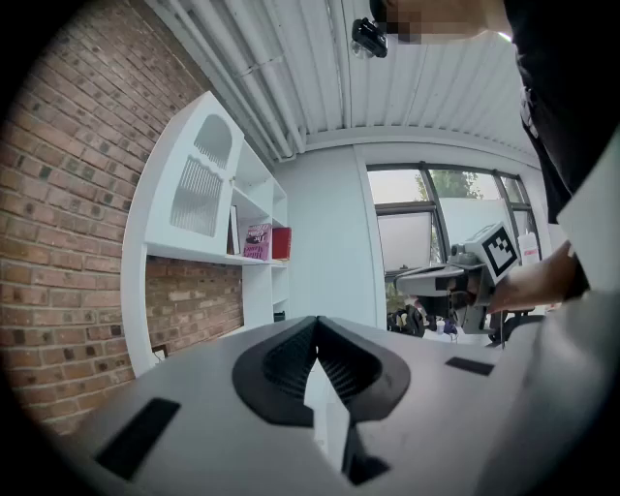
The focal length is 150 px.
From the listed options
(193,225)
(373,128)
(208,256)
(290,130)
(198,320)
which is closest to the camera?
(193,225)

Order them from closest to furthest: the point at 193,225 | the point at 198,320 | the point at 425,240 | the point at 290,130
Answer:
the point at 193,225 < the point at 198,320 < the point at 290,130 < the point at 425,240

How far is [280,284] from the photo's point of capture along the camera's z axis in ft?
3.761

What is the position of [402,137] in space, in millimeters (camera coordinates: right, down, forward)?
(1135, -1380, 1414)

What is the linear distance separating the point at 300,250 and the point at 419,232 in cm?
161.4

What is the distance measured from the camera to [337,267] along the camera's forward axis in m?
1.399

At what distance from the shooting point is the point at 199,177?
39.8 cm

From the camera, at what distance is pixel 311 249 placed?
1.481 meters

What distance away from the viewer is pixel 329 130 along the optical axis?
1.599 metres

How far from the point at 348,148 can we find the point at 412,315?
2.072m

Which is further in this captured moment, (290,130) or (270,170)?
(270,170)

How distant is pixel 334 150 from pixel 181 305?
212.0 centimetres

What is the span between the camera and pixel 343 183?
1566mm

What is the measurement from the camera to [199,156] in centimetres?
37.8

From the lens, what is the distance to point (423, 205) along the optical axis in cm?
159.0

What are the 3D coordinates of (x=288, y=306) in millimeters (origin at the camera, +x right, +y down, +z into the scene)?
(-193, 483, 1106)

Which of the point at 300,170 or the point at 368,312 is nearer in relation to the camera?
the point at 368,312

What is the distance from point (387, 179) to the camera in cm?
182.7

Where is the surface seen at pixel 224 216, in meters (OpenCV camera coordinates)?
(-0.343, -0.116, 0.512)

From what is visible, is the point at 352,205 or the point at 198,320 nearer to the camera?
the point at 198,320

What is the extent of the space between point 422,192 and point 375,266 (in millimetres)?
1398

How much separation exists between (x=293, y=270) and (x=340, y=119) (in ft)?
6.214

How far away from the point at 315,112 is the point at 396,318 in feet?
8.322
